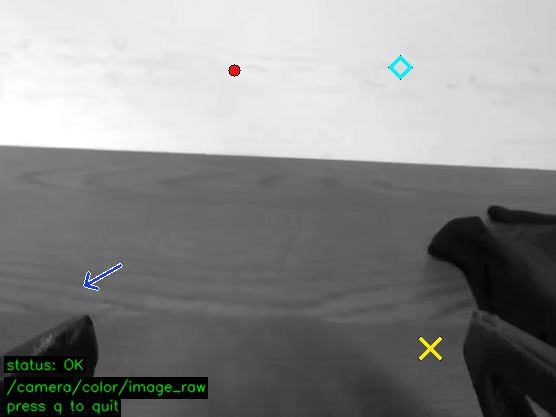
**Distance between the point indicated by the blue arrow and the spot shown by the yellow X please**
307 mm.

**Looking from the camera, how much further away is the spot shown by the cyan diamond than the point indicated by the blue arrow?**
194 mm.

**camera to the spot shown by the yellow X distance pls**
305 mm.

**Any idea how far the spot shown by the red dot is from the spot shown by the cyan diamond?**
238 mm.

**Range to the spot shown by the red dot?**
541 mm.

